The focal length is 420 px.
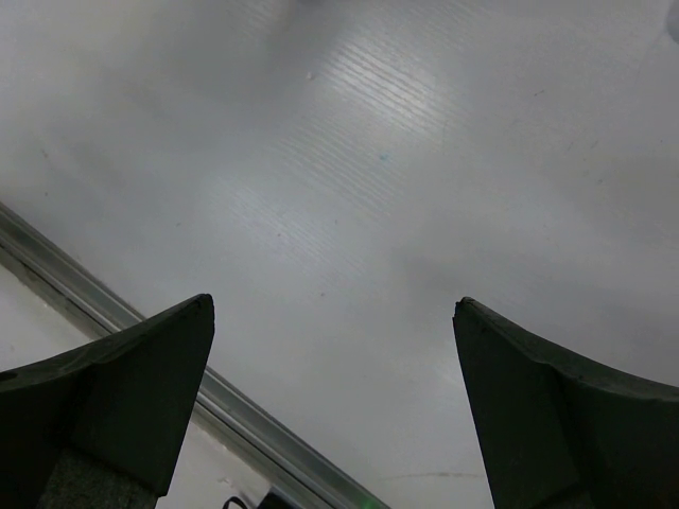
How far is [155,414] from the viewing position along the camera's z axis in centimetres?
10.6

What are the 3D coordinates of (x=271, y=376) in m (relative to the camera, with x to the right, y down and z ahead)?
(-0.071, 0.114, 0.377)

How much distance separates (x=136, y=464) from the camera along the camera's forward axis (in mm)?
97

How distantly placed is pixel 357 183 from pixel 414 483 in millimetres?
259

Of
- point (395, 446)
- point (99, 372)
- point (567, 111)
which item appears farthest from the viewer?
point (395, 446)

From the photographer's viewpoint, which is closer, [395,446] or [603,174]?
[603,174]

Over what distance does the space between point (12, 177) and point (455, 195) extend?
44.3cm

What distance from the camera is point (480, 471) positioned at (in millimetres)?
333

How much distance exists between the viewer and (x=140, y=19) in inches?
13.08

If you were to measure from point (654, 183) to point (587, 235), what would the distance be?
0.047 meters

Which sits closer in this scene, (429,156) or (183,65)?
(429,156)

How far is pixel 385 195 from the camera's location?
0.303 m

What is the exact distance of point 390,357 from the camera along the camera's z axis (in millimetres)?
334

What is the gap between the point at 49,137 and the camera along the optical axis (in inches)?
15.49

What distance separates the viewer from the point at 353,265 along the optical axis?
1.065 ft

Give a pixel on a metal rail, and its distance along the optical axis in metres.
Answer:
(212, 399), 0.413 metres

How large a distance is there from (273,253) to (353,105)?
0.440 feet

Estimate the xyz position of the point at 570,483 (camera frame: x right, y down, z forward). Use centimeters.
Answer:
(3.9, 4.0, 7.2)
